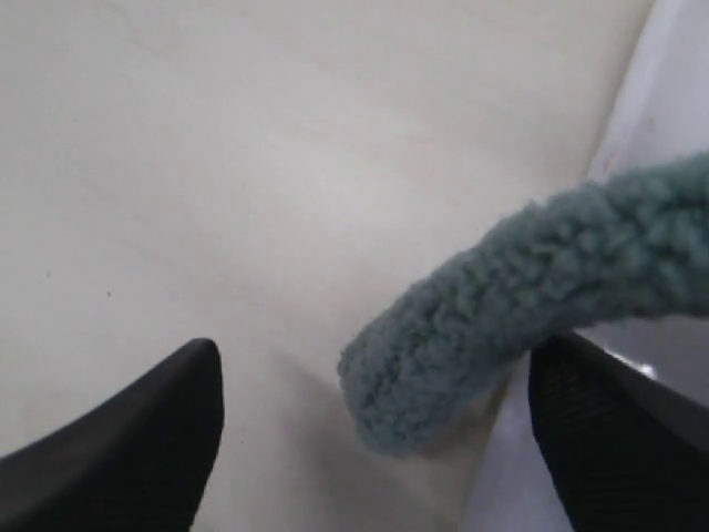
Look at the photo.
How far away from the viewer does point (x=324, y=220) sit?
around 17.2 cm
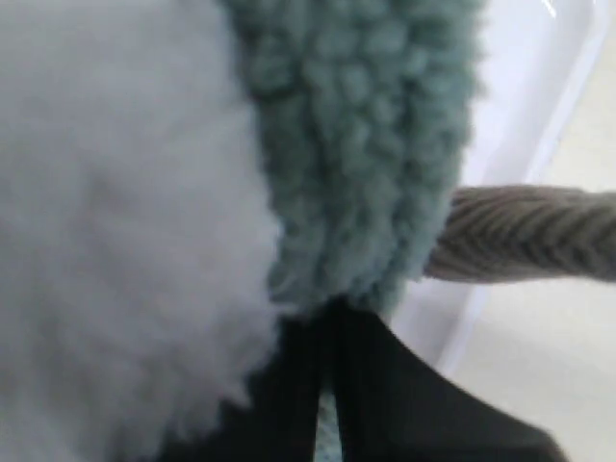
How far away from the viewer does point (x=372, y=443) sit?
around 5.4 cm
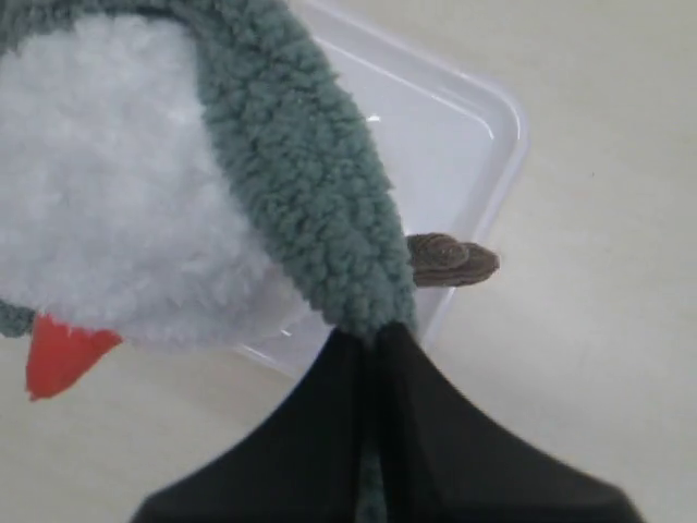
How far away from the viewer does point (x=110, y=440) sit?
around 30.2 cm
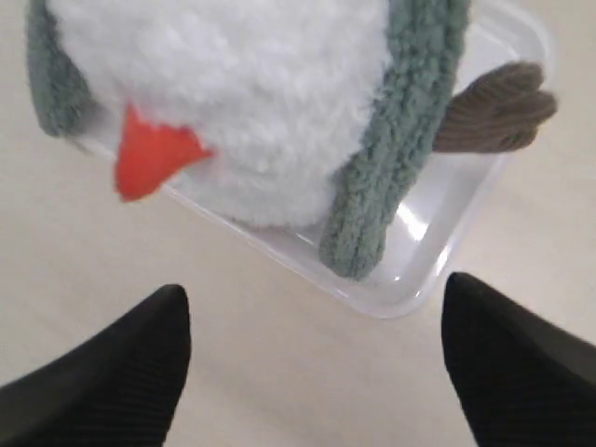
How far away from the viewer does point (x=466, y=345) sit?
around 10.4 cm
